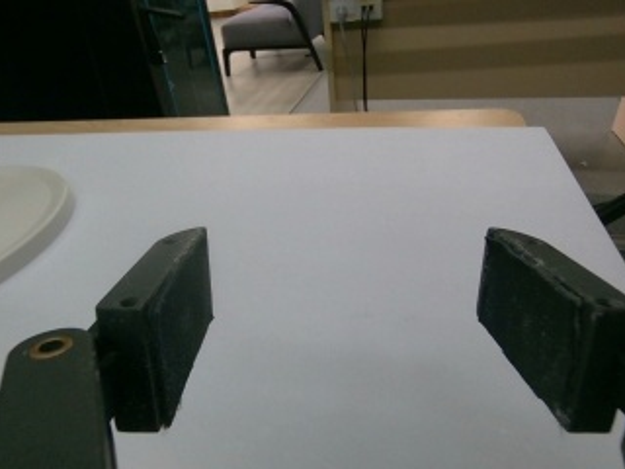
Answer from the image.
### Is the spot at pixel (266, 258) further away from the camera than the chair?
No.

